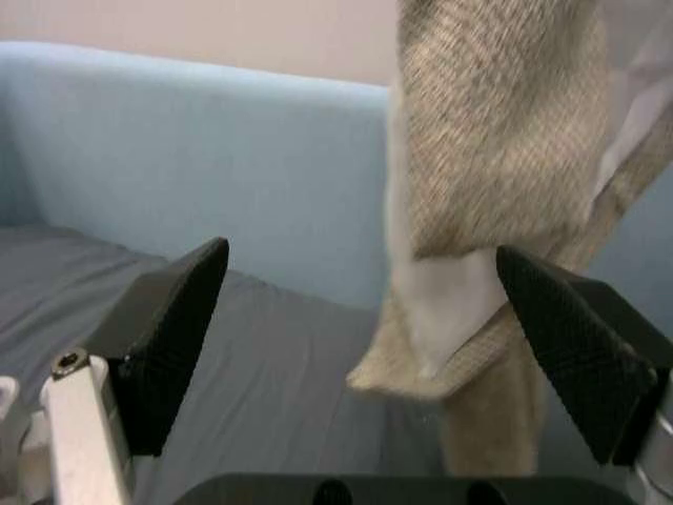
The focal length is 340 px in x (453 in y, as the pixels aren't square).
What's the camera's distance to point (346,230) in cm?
~75.7 centimeters
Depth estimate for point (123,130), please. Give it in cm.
~82.4 centimeters
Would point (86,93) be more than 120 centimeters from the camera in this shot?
no
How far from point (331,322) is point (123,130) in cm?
~61.7 centimeters
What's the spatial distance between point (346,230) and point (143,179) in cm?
~50.5 centimeters
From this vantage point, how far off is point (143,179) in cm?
~83.0 centimeters
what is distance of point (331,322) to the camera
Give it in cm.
~67.5 centimeters
